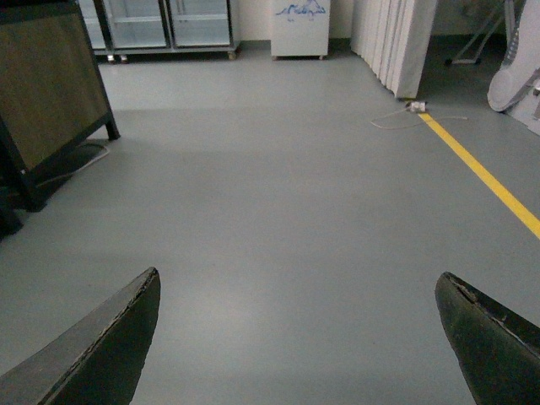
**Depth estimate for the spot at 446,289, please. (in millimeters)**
Estimated at 94 millimeters.

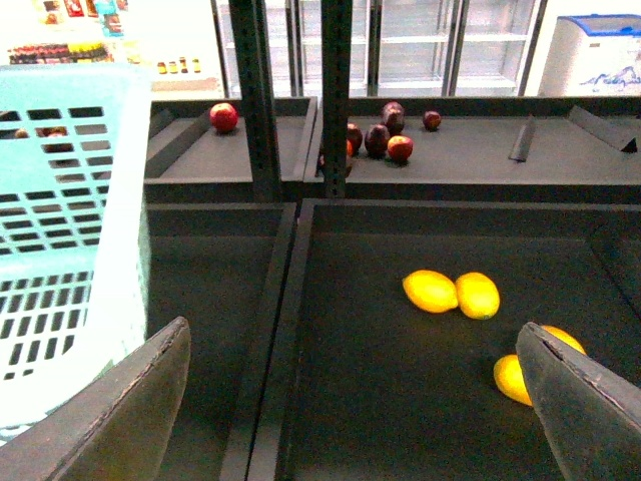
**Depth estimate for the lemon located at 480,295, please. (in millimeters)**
Estimated at 642 millimeters.

